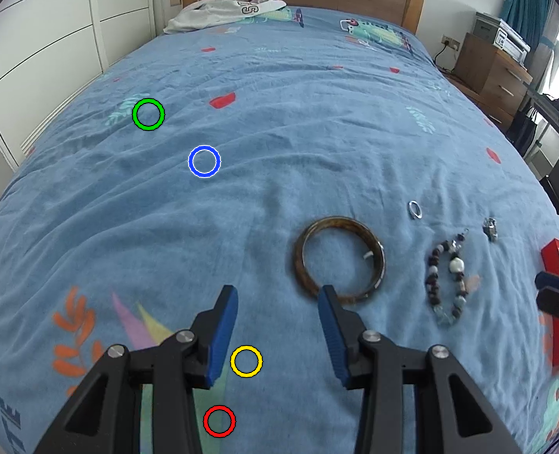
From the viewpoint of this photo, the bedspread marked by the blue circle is 22.8 centimetres away.
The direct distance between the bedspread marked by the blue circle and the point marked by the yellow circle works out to 18.8 centimetres.
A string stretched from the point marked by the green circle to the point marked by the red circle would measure 37.6 centimetres.
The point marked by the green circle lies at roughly 28.7 centimetres from the camera.
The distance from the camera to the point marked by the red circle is 11.7 centimetres.
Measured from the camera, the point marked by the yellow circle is 14.1 centimetres away.
